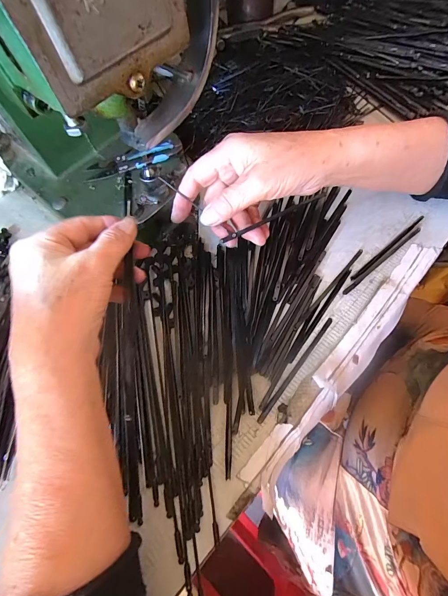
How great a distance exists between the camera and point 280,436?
0.22 m

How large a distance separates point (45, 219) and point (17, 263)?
17.0 cm

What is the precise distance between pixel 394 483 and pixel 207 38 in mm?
341

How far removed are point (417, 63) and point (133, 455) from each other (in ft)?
1.61

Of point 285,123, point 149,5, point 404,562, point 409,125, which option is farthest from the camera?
point 285,123

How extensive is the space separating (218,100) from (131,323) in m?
0.28

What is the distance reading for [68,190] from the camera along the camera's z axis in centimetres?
31.2

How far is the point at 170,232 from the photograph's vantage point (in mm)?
302

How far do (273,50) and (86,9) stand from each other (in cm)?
32.0

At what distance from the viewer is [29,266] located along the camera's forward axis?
18.1 cm

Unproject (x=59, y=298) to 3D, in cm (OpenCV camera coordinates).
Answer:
(-8.9, 0.0, 16.9)

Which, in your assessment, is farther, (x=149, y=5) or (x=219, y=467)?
(x=219, y=467)

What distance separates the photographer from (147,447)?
231mm

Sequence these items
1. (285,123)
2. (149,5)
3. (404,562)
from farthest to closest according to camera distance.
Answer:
1. (285,123)
2. (404,562)
3. (149,5)

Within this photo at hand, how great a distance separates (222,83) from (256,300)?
11.00 inches

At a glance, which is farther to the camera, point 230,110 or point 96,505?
point 230,110

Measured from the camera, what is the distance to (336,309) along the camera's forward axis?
0.851ft

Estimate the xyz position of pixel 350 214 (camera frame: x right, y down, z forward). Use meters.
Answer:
(0.125, -0.083, 0.296)

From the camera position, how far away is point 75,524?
0.15 m

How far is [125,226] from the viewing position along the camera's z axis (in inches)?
9.04

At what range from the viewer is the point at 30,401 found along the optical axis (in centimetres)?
15.6

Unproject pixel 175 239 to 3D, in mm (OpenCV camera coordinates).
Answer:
(-47, -58, 301)
